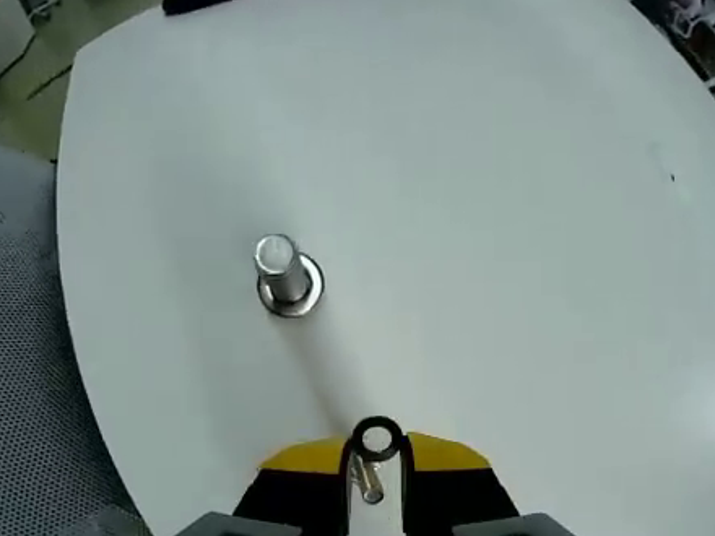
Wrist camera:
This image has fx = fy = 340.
Need depth of the stud located at (285, 268) from the camera.
1. 5.3 centimeters
2. 3.3 centimeters
3. 13.4 centimeters
4. 8.4 centimeters
Answer: 3.
Need depth of the spot at pixel (553, 322) from the camera.
1. 57.9 centimeters
2. 34.8 centimeters
3. 20.9 centimeters
Answer: 3.
Need depth of the white table located at (532, 220) from the camera.
1. 45.1 centimeters
2. 88.2 centimeters
3. 172.4 centimeters
4. 23.1 centimeters
Answer: 4.
Need depth of the spot at pixel (541, 376) from the camera.
1. 9.8 centimeters
2. 4.9 centimeters
3. 39.7 centimeters
4. 19.8 centimeters
Answer: 4.
Need depth of the spot at pixel (444, 398) from the camera.
1. 19.0 centimeters
2. 75.1 centimeters
3. 37.7 centimeters
Answer: 1.
